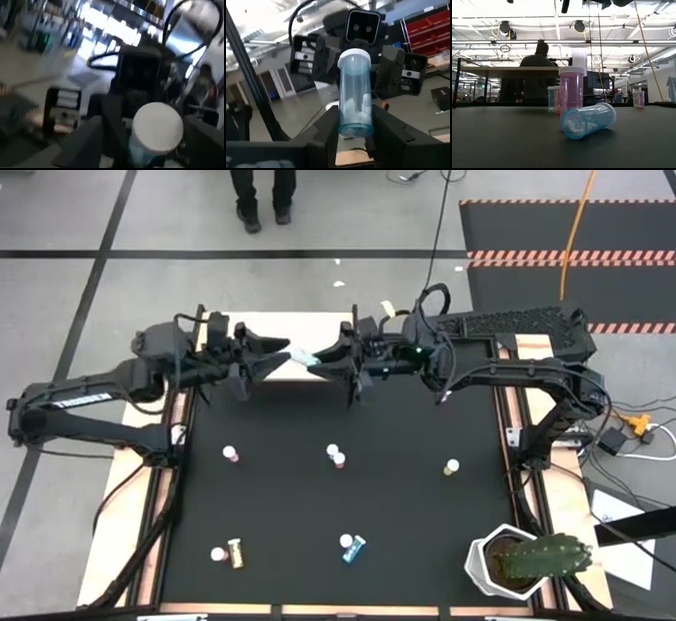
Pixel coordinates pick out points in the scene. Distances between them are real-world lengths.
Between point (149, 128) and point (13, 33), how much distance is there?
5.028 meters

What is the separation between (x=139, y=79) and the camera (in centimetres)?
23.5

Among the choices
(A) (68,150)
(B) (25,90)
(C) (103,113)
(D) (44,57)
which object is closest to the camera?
(A) (68,150)

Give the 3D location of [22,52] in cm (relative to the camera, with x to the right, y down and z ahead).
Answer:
(-173.4, -60.5, 415.2)

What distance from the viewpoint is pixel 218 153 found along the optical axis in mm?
69

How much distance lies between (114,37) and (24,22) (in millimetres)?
2046

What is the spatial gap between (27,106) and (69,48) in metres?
3.026

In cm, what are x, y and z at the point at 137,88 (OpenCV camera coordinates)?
(2.9, 0.5, 23.9)

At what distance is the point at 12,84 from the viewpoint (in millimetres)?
2865

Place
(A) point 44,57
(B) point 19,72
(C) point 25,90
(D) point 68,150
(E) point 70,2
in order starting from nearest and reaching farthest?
(D) point 68,150 < (C) point 25,90 < (B) point 19,72 < (A) point 44,57 < (E) point 70,2

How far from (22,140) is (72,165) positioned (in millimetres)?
722

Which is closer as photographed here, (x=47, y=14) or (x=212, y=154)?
(x=212, y=154)

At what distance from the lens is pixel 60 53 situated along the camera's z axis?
5277 millimetres

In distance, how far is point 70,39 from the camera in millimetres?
5301

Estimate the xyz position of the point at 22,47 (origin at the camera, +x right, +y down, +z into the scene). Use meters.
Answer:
(-1.864, -0.753, 4.435)

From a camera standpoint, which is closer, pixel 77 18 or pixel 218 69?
pixel 218 69

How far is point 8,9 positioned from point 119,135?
5.002 m

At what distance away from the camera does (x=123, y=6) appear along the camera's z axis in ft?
16.347

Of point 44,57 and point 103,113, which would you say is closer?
point 103,113

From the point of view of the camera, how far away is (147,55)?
227 mm

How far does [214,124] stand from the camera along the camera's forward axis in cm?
22.8

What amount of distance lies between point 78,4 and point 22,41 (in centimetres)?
160.9

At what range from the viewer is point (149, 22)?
487.6 cm
